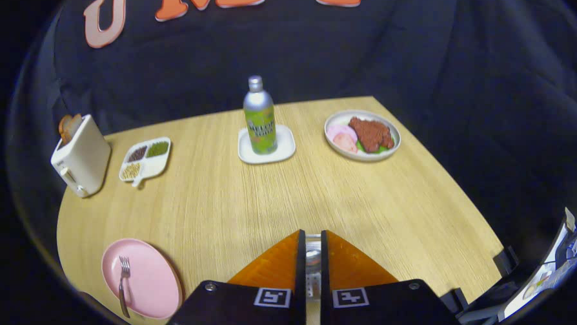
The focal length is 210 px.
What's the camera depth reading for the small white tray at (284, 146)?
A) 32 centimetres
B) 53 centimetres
B)

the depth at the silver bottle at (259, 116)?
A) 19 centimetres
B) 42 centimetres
B)

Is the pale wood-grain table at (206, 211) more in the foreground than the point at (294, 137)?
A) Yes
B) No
A)

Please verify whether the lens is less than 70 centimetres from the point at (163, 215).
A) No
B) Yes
B)

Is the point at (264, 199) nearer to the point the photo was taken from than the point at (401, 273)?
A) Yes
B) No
B)

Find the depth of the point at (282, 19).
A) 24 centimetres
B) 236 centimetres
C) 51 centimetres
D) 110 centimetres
C)

